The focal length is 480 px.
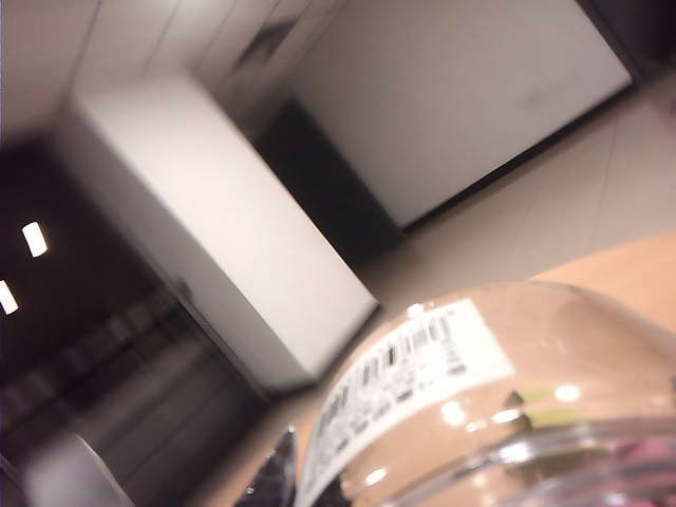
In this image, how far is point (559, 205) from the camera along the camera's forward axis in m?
2.893

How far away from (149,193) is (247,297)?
2.815ft

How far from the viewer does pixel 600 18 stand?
3.290m

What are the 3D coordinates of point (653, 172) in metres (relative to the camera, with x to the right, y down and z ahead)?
(1.501, -0.403, 2.361)

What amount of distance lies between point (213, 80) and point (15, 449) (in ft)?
9.132

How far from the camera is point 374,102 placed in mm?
4545

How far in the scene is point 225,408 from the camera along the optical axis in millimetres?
3182

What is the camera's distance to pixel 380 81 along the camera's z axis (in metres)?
4.416

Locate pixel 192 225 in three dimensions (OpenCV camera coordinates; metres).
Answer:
(-0.956, -0.182, 2.976)

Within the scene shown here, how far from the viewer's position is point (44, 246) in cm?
306.1

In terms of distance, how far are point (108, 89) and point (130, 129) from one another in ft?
1.013

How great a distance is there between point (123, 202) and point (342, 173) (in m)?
2.495

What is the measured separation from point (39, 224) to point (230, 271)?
1285 mm

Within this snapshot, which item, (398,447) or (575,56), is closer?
(398,447)

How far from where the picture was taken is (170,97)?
10.841 feet

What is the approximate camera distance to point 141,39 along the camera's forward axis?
2.831 metres

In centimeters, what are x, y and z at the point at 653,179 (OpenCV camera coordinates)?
(147.0, -36.4, 231.2)

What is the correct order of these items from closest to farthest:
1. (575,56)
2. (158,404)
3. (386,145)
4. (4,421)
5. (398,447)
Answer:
(398,447) < (4,421) < (158,404) < (575,56) < (386,145)

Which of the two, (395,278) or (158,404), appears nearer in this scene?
(158,404)

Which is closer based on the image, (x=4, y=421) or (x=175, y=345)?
(x=4, y=421)

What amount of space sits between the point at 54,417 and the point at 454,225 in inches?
126.19

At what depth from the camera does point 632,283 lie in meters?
0.432

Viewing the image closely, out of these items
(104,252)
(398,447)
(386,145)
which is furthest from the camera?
(386,145)
